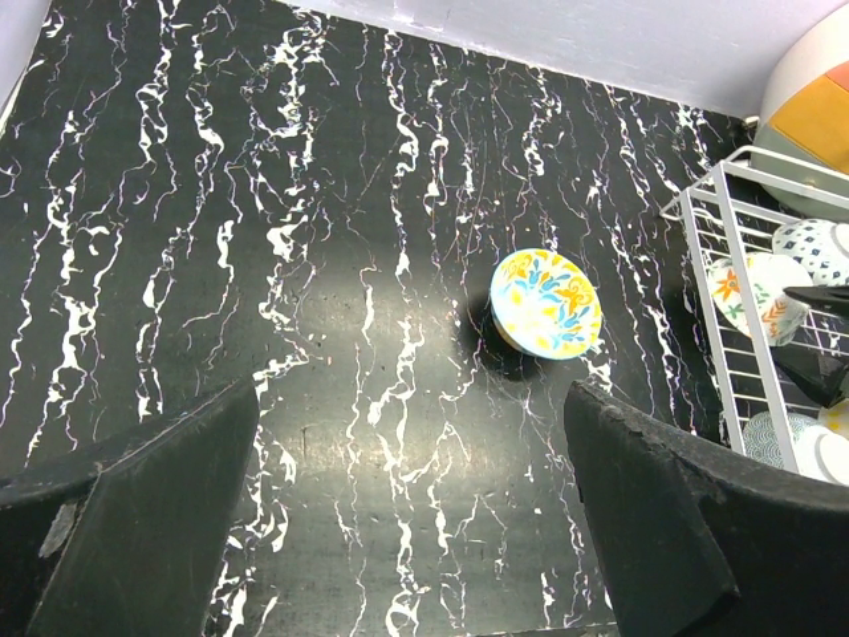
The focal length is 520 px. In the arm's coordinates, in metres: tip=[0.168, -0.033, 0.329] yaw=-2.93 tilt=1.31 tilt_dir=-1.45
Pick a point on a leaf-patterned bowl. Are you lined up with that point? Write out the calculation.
Leaf-patterned bowl: pixel (547, 308)
Spot straight below the gripper: (295, 495)
Offset right in the picture ~ 0.244 m
Offset up in the picture ~ 0.200 m
Picture right, in the arm's axes = (cos(yaw), sin(yaw)) = (cos(-2.93), sin(-2.93)) = (-0.978, -0.210)
Picture up, in the arm's axes = (-sin(yaw), cos(yaw)) = (0.210, -0.978)
Move = offset right * picture right + offset up * picture up = 0.244 * (-0.978, -0.210) + 0.200 * (0.210, -0.978) = (-0.197, -0.247) m
Goal = tip + move = (0.168, -0.033) + (-0.197, -0.247) = (-0.029, -0.280) m
Length of the move = sqrt((-0.197)**2 + (-0.247)**2) = 0.316 m
Lined up (within 0.02 m)? 0.316 >= 0.02, so no
